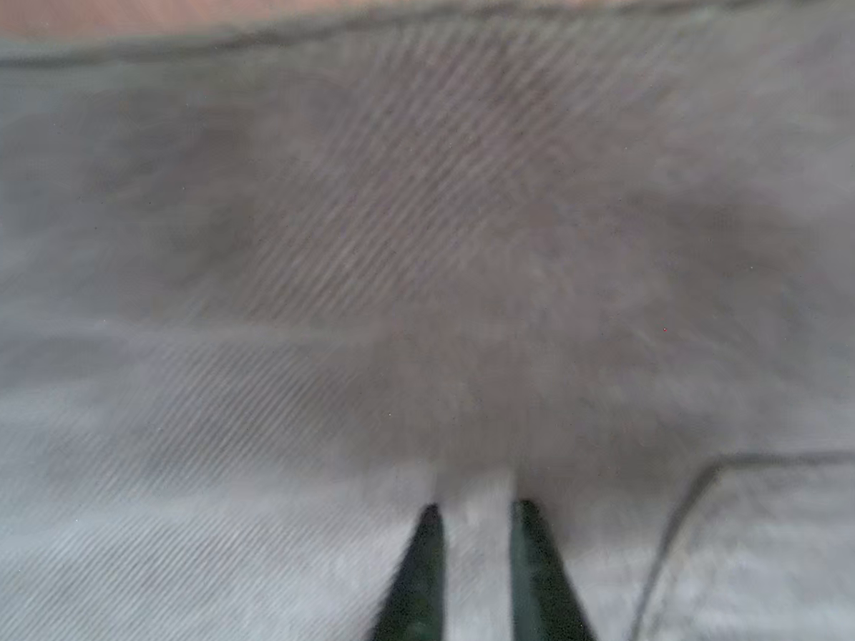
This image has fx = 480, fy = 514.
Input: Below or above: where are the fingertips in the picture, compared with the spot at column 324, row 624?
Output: above
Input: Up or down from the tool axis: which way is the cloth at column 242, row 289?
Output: up
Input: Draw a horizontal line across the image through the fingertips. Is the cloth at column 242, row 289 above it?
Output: yes
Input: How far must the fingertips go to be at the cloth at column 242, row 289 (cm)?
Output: roughly 6.2 centimetres
